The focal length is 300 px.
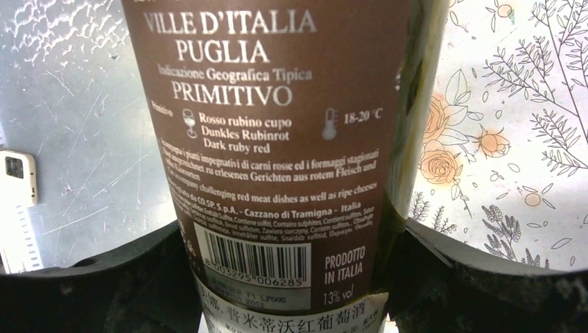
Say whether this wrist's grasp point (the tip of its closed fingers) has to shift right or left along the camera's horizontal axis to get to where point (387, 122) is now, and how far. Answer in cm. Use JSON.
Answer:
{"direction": "right", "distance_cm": 1.9}

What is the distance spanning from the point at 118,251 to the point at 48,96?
0.453 metres

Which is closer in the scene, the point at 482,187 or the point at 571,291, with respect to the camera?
the point at 571,291

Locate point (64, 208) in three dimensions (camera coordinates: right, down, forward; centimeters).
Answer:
(-33.6, 5.6, 43.0)

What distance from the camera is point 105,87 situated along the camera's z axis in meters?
0.363

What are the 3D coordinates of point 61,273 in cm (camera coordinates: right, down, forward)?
(-4.7, 2.0, 5.9)

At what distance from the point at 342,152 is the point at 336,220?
16 millimetres

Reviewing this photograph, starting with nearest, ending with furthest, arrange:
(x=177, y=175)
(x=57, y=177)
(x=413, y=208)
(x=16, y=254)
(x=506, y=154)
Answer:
1. (x=177, y=175)
2. (x=506, y=154)
3. (x=413, y=208)
4. (x=57, y=177)
5. (x=16, y=254)

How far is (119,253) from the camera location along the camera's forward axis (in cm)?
8.4

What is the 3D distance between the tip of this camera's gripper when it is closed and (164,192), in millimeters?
248

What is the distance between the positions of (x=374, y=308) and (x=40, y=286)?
8.2 centimetres

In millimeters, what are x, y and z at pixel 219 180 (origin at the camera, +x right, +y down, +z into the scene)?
(-16, 2, 61)

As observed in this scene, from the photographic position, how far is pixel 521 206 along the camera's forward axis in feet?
0.700

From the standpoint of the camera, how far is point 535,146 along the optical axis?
206mm

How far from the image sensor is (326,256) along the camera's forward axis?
0.068 meters

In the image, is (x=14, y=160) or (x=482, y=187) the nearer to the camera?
(x=482, y=187)

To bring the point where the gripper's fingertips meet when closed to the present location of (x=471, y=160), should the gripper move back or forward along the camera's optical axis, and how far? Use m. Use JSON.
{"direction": "forward", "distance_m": 0.073}

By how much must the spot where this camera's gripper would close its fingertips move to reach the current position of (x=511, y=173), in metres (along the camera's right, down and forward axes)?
(0.155, -0.015, 0.064)

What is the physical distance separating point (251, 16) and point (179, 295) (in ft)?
0.282

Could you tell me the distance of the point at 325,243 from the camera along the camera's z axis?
6.7cm

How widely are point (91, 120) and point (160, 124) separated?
0.397 meters

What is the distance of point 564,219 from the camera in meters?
0.205

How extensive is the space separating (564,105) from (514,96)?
0.029 metres

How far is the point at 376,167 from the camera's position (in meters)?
0.064

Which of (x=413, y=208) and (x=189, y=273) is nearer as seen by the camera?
(x=189, y=273)

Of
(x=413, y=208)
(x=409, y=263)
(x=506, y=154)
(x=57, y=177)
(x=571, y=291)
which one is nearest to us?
(x=571, y=291)

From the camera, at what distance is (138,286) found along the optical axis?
71mm
